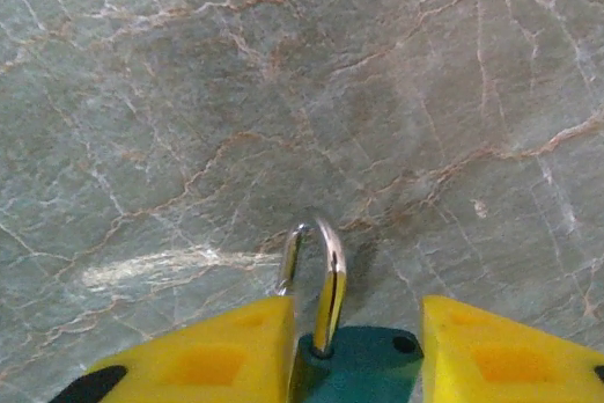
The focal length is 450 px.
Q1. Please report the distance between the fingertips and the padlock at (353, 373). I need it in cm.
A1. Distance from the claw tips to the padlock at (353, 373) is estimated at 1cm.

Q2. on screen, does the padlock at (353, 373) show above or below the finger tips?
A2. In the photo, the padlock at (353, 373) is below the finger tips.

